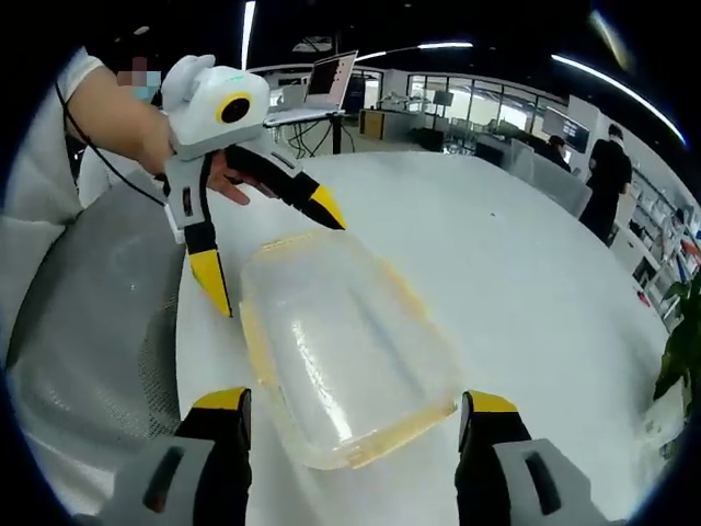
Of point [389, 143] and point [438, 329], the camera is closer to point [438, 329].
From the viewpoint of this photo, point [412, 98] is 137 inches away.
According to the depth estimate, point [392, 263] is 11 inches from the camera.
